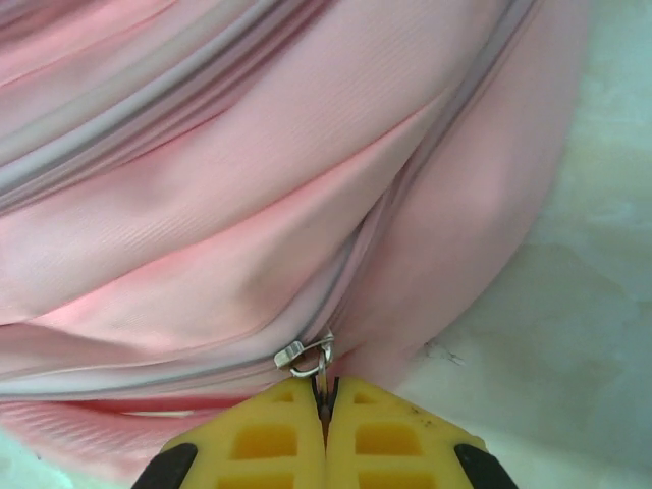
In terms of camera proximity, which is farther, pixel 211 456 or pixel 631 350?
pixel 631 350

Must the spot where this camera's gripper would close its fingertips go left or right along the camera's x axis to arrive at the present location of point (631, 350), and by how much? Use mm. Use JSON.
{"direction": "right", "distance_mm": 95}

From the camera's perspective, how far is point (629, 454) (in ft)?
0.395

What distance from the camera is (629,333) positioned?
12.5 centimetres

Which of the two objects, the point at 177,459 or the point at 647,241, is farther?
the point at 647,241

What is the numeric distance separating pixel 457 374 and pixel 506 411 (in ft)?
0.063

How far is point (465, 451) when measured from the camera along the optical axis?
6.1 centimetres

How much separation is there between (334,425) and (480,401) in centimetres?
8.8

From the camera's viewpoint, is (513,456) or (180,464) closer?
(180,464)

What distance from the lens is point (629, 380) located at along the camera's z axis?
123 mm

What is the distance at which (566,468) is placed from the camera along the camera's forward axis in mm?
125

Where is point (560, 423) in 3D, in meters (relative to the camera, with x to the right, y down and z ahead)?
(0.076, 0.056, 0.128)

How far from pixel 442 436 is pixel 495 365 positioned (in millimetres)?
82

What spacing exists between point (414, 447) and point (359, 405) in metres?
0.013

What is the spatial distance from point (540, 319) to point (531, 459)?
0.150 feet

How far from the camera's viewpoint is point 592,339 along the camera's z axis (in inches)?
5.04

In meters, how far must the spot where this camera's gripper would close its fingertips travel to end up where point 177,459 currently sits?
0.041

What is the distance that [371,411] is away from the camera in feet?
0.242

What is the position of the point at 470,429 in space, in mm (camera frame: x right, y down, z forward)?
(49, 62, 136)

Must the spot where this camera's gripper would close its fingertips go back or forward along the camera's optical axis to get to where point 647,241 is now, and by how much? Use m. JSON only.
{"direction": "forward", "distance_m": 0.033}

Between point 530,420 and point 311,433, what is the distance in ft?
0.323

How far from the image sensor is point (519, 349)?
0.442 ft

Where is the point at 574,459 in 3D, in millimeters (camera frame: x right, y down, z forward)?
(78, 67, 125)

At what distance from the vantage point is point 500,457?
0.132 m

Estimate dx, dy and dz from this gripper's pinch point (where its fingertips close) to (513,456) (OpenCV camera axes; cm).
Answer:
(6.1, 3.3, 3.8)
